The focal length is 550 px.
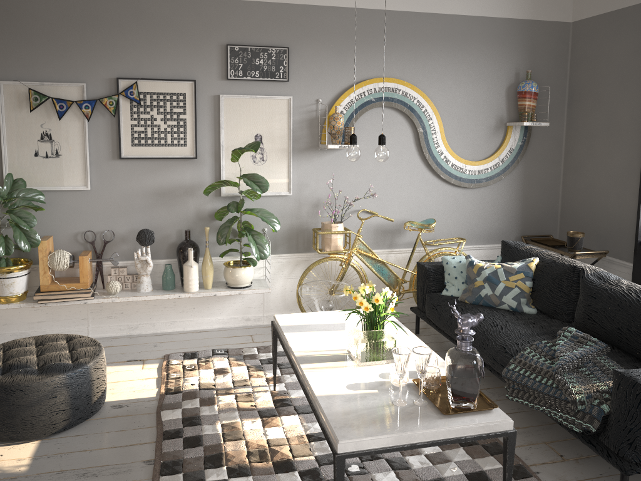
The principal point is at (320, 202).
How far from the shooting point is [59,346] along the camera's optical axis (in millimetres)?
3254

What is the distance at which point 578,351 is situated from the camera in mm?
2883

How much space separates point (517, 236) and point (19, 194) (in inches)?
164

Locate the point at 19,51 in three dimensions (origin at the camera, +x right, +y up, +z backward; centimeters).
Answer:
(-217, 109, -398)

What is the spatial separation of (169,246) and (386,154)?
7.88ft

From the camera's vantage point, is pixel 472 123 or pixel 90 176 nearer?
pixel 90 176

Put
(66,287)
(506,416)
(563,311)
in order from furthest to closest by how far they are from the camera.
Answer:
(66,287), (563,311), (506,416)

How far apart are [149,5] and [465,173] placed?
295 cm

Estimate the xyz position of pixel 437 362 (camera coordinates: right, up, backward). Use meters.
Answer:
(0.53, -0.73, -2.53)

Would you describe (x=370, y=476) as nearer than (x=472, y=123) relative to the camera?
Yes

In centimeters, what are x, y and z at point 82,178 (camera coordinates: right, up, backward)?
(-179, 18, -417)

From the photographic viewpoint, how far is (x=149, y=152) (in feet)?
14.0

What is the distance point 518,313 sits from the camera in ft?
12.2

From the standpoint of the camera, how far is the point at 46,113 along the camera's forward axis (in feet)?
13.3

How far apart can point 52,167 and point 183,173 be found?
94cm

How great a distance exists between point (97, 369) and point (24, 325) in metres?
1.48

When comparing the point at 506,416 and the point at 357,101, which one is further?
the point at 357,101

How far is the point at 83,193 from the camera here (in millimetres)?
4205

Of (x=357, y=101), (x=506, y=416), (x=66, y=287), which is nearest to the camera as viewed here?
(x=506, y=416)

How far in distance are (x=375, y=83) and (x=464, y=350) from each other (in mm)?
2877

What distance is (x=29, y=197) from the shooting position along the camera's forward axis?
3.78 meters

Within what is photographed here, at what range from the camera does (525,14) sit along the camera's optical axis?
4.92m

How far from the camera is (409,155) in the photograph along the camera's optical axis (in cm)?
481
